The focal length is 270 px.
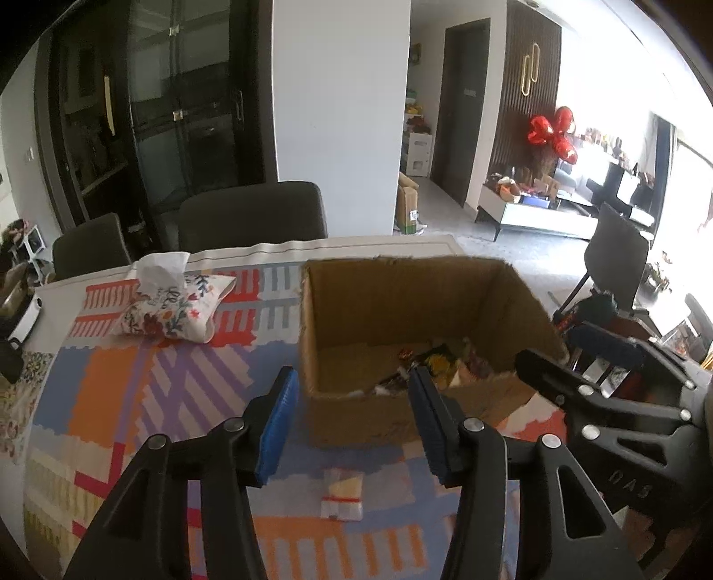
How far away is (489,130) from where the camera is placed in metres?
1.82

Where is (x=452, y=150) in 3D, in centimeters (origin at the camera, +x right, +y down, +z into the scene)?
(116.1, -177.3, 268.1)

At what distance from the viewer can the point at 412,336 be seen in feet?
1.19

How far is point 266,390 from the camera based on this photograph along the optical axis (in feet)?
1.06

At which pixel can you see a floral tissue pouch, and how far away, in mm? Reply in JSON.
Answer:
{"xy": [172, 303], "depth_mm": 349}

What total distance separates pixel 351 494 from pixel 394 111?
1345 millimetres

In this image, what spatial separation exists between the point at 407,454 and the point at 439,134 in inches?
137.69

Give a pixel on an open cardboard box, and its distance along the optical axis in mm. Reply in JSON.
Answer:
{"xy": [392, 308], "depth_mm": 320}

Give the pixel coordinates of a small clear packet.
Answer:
(342, 493)

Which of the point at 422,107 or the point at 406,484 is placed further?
the point at 422,107

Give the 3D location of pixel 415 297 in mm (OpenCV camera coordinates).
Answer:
(72, -6, 311)

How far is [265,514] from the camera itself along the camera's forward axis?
212 millimetres

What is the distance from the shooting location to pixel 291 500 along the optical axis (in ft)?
0.75

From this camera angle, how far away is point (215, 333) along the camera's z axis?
38.7 cm

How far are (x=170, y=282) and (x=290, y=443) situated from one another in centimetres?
29.8

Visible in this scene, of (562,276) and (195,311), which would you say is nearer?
(195,311)

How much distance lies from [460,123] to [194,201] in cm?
300.1

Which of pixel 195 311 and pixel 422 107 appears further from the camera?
pixel 422 107

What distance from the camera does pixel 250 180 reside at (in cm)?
124.4

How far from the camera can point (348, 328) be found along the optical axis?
33.9cm
